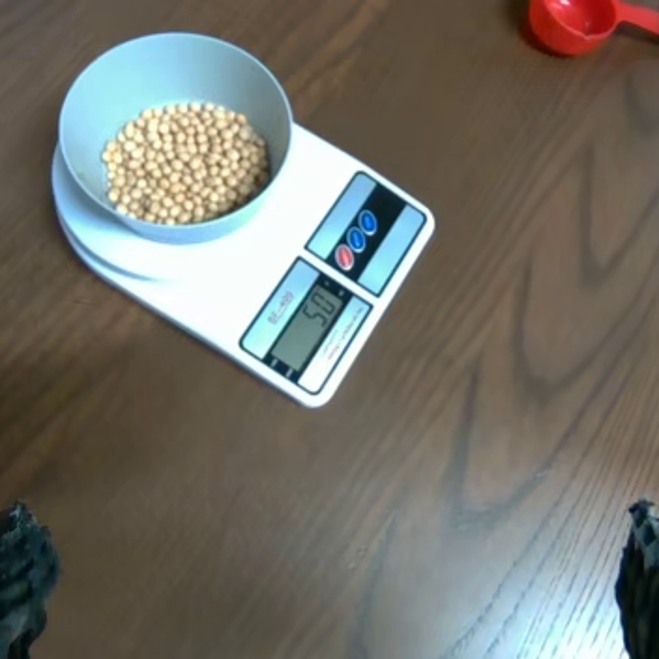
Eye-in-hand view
Determine whether the gripper is lined up with the scale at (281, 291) to a tolerance of 0.036 m.
Answer: no
